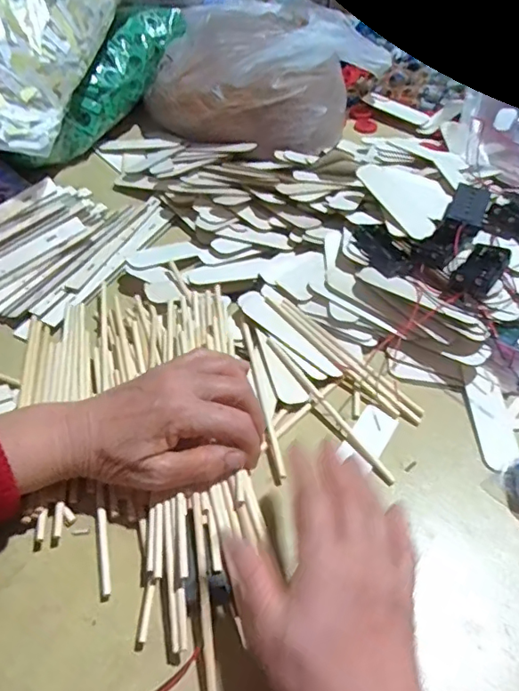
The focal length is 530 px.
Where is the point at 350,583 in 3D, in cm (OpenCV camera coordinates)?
(4.6, 12.1, 27.3)

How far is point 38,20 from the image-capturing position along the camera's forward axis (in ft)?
1.727

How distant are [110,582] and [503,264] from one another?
38.5cm

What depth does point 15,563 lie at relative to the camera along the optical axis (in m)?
0.338

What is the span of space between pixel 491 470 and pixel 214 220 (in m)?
0.346

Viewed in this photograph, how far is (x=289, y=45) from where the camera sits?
62.7cm

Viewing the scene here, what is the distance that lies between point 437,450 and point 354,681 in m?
0.195

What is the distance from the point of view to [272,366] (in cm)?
43.6

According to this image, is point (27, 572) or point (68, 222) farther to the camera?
point (68, 222)

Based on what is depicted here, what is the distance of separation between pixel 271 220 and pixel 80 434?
1.020ft

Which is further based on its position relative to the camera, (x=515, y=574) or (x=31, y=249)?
(x=31, y=249)

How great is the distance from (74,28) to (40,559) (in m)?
0.515

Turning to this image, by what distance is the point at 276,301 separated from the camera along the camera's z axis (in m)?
0.466

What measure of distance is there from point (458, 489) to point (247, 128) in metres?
0.465

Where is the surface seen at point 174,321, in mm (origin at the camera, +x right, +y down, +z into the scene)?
(-72, -20, 450)

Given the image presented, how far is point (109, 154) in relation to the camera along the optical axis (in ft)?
2.186

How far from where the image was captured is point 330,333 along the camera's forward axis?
46.0cm

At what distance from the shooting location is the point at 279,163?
2.072 ft

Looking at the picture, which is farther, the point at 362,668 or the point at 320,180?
the point at 320,180

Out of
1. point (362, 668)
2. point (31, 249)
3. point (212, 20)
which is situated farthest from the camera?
point (212, 20)

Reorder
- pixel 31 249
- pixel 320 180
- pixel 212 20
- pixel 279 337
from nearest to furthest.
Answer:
pixel 279 337 < pixel 31 249 < pixel 320 180 < pixel 212 20

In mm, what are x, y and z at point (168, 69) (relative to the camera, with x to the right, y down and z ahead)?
(-112, -340, 652)

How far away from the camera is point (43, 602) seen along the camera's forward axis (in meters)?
0.324
